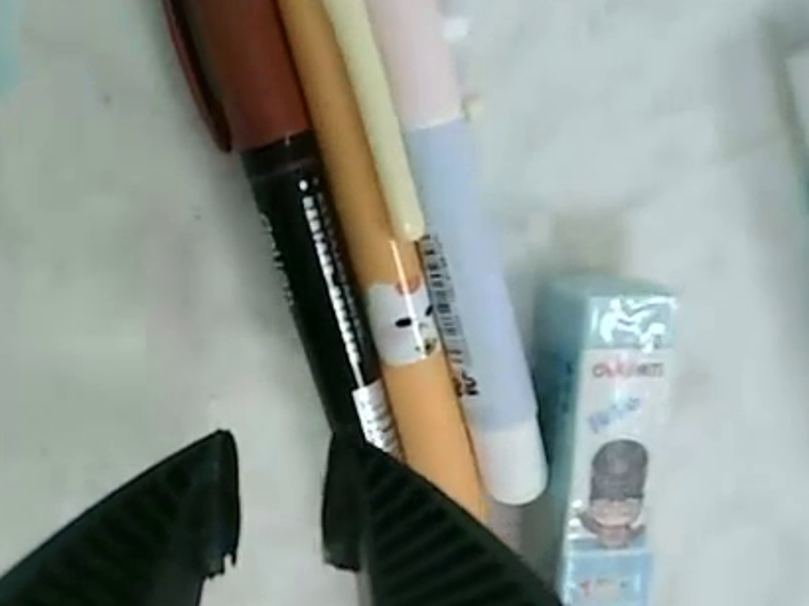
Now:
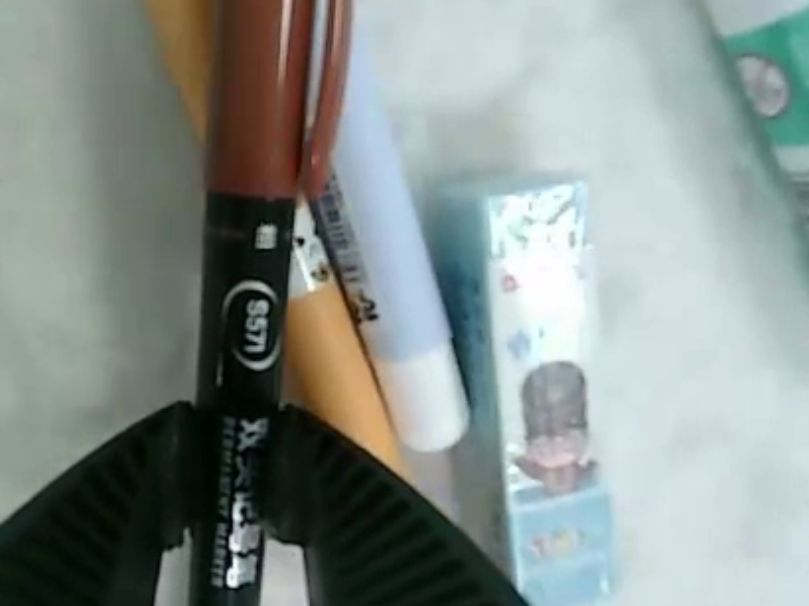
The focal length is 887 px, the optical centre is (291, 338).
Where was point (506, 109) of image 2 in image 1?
[621, 218]
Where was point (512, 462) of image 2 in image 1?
[574, 516]
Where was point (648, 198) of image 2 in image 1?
[731, 309]
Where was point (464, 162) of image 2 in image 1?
[578, 258]
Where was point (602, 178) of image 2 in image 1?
[695, 287]
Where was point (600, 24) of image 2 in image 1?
[716, 157]
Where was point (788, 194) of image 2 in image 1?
out of view
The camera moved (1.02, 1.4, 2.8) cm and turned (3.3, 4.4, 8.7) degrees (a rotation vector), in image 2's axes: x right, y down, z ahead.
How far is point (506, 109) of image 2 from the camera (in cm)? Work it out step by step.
Match in image 1: (621, 218)
Lens distortion: small
With the camera's turn undone = (621, 218) rotated by (-3.3, -4.4, -8.7) degrees = (526, 230)
Disparity in y = 230 - 109 = 121 px
Pixels from centre = 230 - 338 = -108 px
Depth = (focal length * move down - pixels from centre * move ahead) / disparity = (887 * 1.4 - (-108) * 2.8) / 121 = (1241.8 - (-302.4)) / 121 = 1544.2 / 121 = 12.8 cm
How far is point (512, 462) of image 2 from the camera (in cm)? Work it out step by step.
Match in image 1: (574, 516)
Lens distortion: small
With the camera's turn undone = (574, 516) rotated by (-3.3, -4.4, -8.7) degrees = (531, 525)
Disparity in y = 525 - 462 = 63 px
Pixels from centre = 525 - 338 = 187 px
Depth = (focal length * move down - pixels from centre * move ahead) / disparity = (887 * 1.4 - 187 * 2.8) / 63 = (1241.8 - 523.6) / 63 = 718.2 / 63 = 11.4 cm
